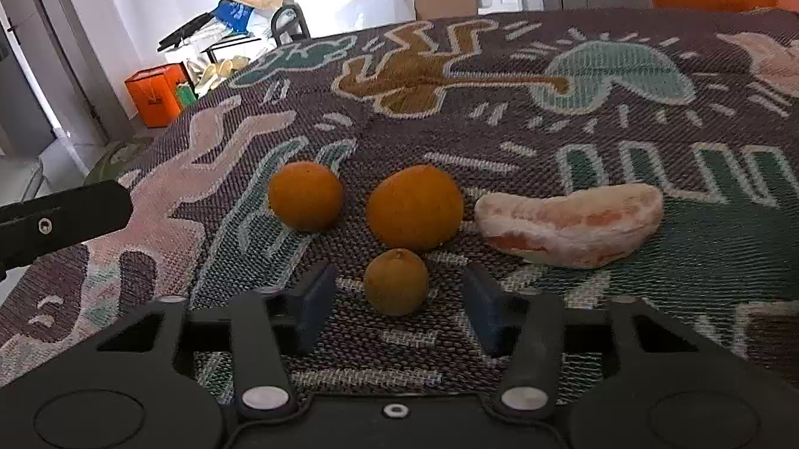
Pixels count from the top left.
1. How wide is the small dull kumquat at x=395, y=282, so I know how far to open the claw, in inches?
~1.0 in.
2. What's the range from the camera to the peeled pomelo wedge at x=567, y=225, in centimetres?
~16.7 cm.
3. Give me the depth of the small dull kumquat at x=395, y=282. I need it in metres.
~0.166 m.
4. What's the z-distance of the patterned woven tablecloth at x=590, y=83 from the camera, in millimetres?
~273 mm.
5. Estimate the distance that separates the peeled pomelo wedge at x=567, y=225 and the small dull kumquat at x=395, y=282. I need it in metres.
~0.072 m.
